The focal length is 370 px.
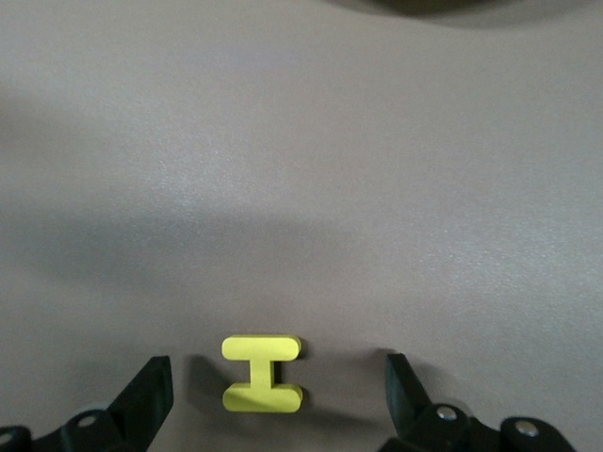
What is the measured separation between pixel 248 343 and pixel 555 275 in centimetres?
12.5

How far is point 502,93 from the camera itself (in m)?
0.150

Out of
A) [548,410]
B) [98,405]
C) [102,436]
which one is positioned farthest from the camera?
[98,405]

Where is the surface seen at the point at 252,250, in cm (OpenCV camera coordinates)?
(-2.2, 1.0, 15.8)

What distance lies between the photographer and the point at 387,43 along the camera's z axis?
0.156 metres

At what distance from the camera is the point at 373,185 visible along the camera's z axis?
0.504ft

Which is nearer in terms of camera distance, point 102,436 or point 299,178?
point 102,436

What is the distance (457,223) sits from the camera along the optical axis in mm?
149

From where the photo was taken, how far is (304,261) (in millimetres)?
155

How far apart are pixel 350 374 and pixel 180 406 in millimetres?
75

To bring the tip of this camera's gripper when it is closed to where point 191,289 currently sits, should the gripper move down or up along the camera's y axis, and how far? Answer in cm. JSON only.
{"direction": "up", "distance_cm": 3.2}

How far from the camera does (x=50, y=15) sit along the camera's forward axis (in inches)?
6.95

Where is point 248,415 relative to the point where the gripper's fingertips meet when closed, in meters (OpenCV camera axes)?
(-0.013, 0.020, -0.010)

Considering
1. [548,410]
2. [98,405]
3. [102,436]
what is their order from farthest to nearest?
[98,405] → [548,410] → [102,436]

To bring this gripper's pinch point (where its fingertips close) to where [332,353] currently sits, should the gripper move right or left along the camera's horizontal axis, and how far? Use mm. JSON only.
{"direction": "right", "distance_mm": 23}

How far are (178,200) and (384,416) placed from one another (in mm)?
127

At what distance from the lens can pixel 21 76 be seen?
17.6 cm

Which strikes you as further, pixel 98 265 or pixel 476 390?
pixel 98 265

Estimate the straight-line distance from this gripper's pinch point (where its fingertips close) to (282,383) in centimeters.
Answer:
1.3

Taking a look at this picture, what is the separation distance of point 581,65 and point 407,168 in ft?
0.264

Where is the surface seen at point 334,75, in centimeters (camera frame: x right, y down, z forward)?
(1.4, -6.6, 15.8)

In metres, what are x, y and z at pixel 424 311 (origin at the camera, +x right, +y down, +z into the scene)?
(0.049, 0.034, 0.148)

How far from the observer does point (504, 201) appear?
14.7 cm

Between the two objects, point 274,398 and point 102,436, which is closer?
point 102,436

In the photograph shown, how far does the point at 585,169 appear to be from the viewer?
0.144 meters

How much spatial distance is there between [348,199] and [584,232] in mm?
94

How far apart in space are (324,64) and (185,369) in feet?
0.482
